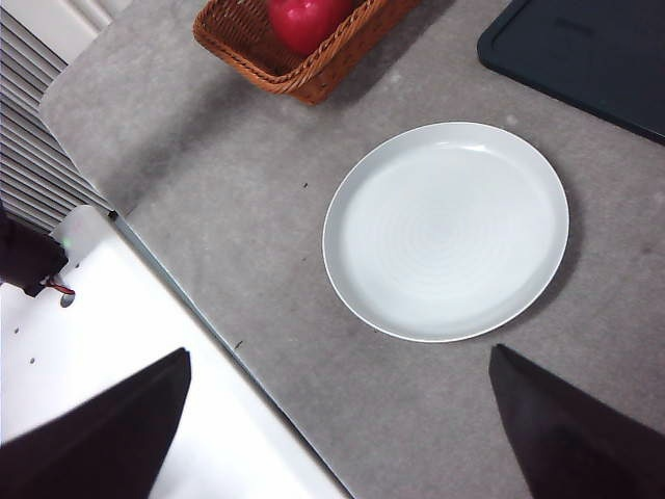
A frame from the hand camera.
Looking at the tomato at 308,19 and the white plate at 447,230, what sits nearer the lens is the white plate.
